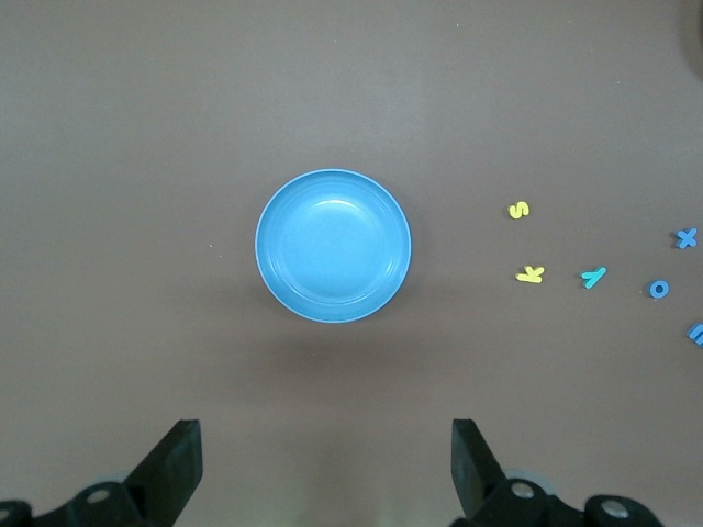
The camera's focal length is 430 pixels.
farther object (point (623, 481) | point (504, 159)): point (623, 481)
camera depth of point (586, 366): 23.4 in
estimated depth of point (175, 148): 21.2 in
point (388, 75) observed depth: 20.6 in
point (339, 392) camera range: 23.6 in
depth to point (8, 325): 22.8 in
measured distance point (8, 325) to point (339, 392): 18.3 in
